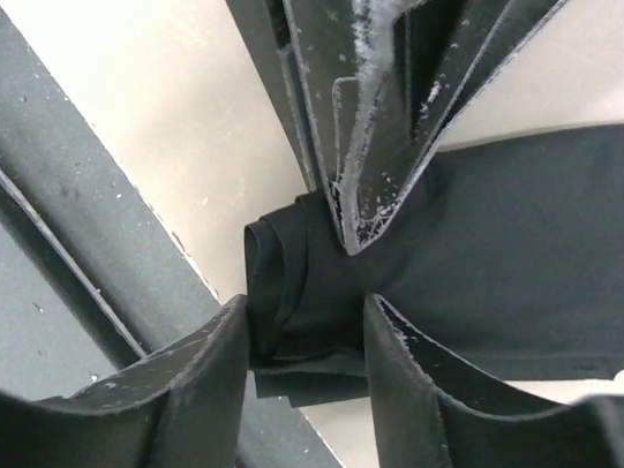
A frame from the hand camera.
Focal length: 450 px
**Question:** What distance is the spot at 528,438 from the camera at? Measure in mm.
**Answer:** 40 mm

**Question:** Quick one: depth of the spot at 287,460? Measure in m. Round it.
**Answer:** 0.17 m

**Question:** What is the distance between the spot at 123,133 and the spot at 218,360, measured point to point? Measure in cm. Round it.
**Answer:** 9 cm

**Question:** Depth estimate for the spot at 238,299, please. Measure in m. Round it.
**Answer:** 0.14 m

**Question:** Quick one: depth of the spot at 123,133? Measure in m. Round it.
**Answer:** 0.14 m

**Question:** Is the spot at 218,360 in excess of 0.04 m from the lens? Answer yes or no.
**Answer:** Yes

